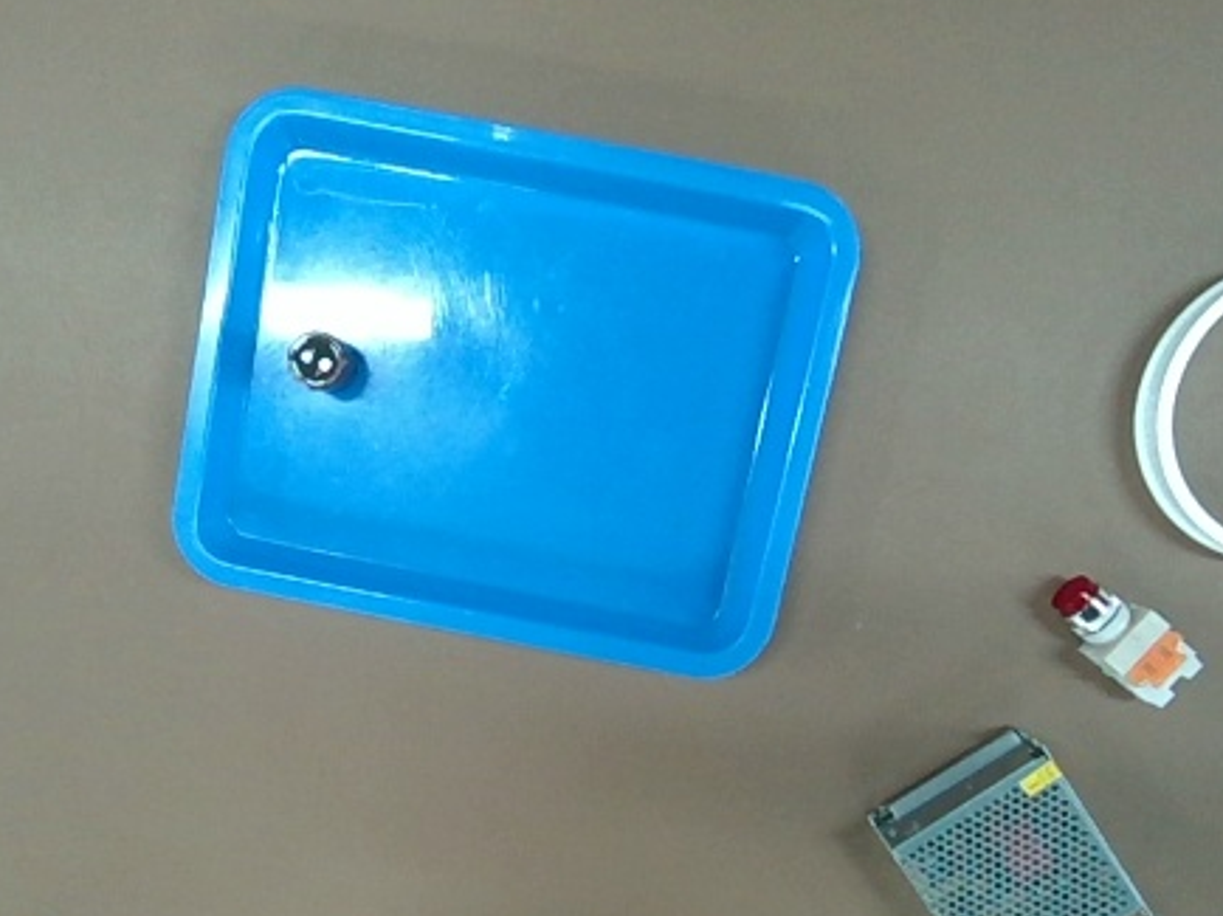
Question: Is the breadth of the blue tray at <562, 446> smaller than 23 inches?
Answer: Yes

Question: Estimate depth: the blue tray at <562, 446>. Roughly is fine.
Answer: Depth: 61 centimetres.

